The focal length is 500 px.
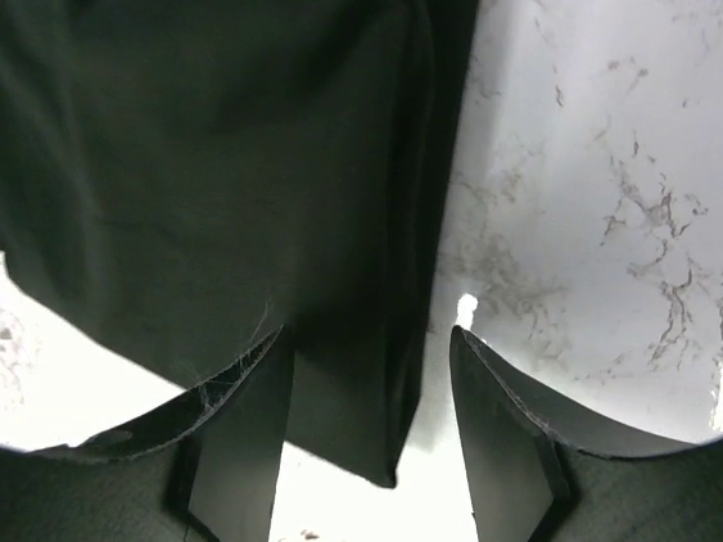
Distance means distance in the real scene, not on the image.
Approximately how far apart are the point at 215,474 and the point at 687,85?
0.12m

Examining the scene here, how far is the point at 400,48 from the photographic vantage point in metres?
0.12

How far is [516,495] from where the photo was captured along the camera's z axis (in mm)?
82

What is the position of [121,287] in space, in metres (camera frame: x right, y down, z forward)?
(-0.101, 0.007, 0.213)

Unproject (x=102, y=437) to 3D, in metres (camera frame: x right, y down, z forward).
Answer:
(-0.040, 0.026, 0.078)

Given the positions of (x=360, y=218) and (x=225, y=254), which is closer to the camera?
(x=360, y=218)

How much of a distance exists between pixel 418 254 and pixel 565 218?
0.143ft

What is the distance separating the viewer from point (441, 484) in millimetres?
185

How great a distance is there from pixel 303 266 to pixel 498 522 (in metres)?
0.09

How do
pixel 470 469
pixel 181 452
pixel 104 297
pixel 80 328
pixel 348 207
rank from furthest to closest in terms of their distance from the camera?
pixel 80 328
pixel 104 297
pixel 348 207
pixel 470 469
pixel 181 452

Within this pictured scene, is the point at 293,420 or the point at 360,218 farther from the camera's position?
the point at 293,420

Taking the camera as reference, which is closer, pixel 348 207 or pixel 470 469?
pixel 470 469

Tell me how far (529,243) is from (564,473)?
0.08 metres

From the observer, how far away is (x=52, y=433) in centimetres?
39.6

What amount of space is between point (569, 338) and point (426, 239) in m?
0.05

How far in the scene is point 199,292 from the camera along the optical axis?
191mm

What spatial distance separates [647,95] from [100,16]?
15.7 centimetres

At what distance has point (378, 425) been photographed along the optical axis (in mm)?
173

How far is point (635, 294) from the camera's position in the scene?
0.407 ft

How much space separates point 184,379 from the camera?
0.22 metres

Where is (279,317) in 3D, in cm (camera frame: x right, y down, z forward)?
(-2.8, 1.6, 17.5)

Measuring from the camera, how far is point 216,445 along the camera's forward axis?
8.1cm

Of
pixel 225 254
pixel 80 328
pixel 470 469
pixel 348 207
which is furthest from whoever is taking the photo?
pixel 80 328
